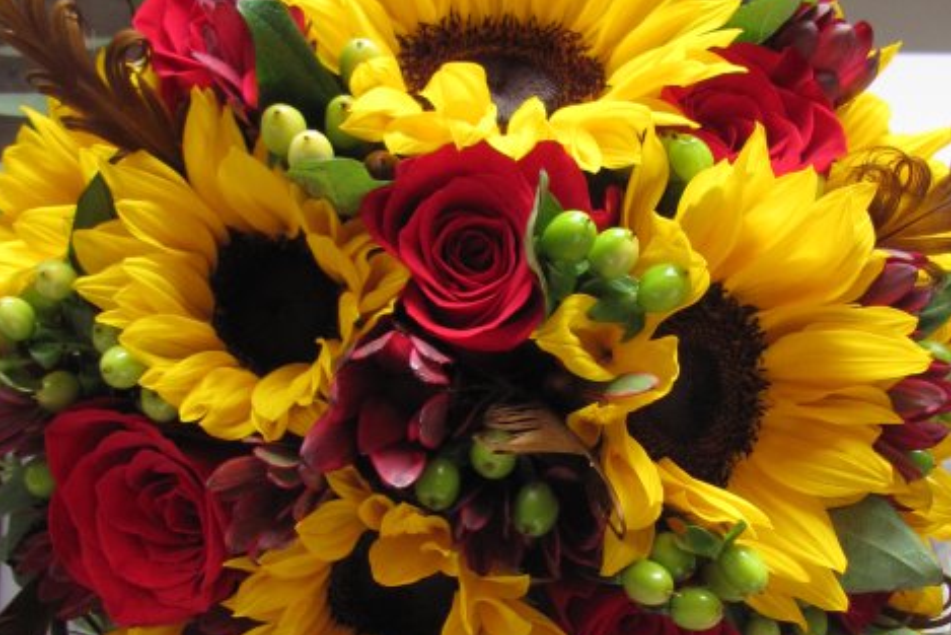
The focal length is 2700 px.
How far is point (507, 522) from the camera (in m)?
0.680
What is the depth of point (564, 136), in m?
0.678
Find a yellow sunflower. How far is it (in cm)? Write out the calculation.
Position in the image: (779, 370)
Edge pixels: (759, 134), (779, 617)
Size in pixels = sqrt((779 - 759)^2 + (617 - 134)^2) = 483 px
Real size: about 12.6 cm
Depth = focal length * real size / size in pixels = 2700 * 12.6 / 483 = 70.4 cm
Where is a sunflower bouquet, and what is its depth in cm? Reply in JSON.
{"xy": [479, 376], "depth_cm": 68.3}
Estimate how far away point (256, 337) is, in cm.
71.5
